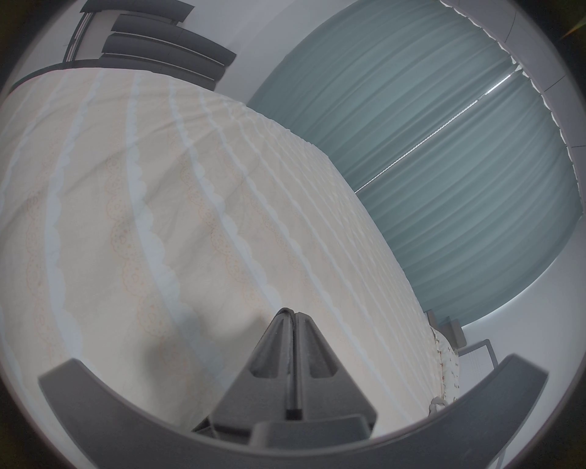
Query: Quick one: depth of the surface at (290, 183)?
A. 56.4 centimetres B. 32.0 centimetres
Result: B
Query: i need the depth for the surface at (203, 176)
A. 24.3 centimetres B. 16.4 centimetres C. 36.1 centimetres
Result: B
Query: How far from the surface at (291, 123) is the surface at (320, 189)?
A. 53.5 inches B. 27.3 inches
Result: A
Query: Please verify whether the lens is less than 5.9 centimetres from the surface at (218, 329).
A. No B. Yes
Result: A
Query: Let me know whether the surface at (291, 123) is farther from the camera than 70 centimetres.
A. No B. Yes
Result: B
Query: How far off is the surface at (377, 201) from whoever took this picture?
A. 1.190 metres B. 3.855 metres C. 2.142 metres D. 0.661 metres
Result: A
